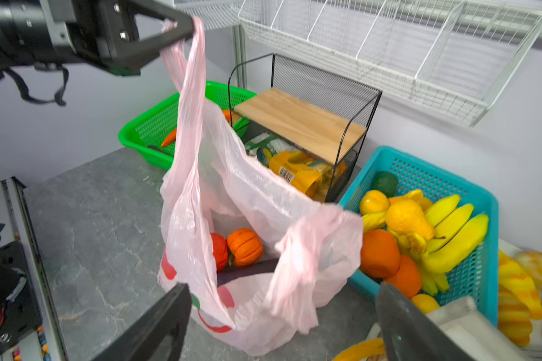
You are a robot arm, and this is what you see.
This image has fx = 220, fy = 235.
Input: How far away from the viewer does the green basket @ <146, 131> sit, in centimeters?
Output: Somewhere near 62.4 cm.
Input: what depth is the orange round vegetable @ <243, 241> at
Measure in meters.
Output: About 0.400 m from the camera.
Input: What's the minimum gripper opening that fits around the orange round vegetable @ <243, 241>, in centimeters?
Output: It measures about 5.5 cm.
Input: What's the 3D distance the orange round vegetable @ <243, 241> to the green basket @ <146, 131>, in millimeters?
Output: Estimated: 452 mm.
